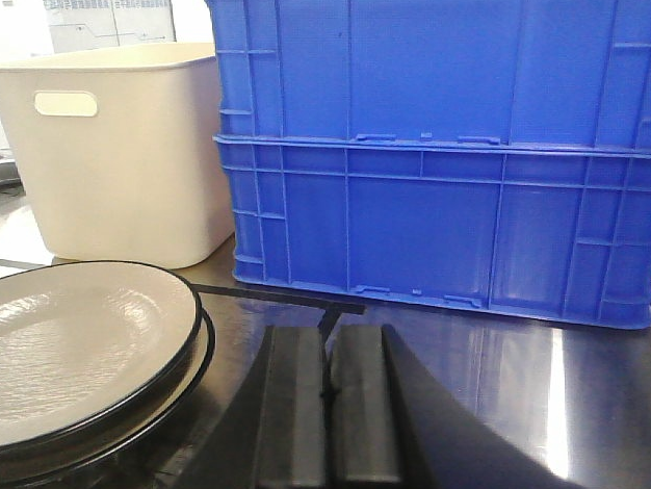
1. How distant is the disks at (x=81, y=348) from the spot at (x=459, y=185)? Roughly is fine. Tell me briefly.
About 340 millimeters.
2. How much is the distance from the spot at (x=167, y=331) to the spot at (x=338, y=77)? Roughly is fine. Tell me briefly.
About 255 millimeters apart.
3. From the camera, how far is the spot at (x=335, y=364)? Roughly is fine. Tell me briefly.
Somewhere near 101 millimeters.
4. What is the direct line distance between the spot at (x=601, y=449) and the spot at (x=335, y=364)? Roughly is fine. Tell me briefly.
I get 326 millimeters.
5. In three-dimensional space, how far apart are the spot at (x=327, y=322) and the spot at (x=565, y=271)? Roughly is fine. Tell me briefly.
It comes to 221 millimeters.
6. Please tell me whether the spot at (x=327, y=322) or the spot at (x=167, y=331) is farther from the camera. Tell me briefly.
The more distant is the spot at (x=327, y=322).
